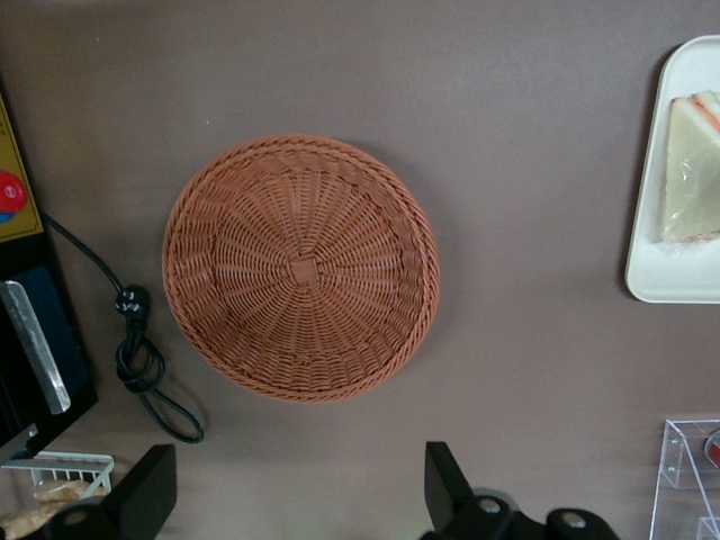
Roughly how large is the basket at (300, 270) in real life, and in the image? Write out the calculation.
Real size ≈ 29.1 cm
Edges: (163, 268), (438, 268)
Size in the image = 438 - 163 = 275 px
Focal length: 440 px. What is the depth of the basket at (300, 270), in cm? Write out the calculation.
Distance = focal length × real size / size in the image = 440 × 29.1 / 275 = 46.6 cm
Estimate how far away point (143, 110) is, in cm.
47.4
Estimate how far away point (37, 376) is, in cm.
46.3
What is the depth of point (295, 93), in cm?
45.7
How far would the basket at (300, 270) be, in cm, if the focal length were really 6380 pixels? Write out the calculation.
Distance = focal length × real size / size in the image = 6380 × 29.1 / 275 = 675.1 cm
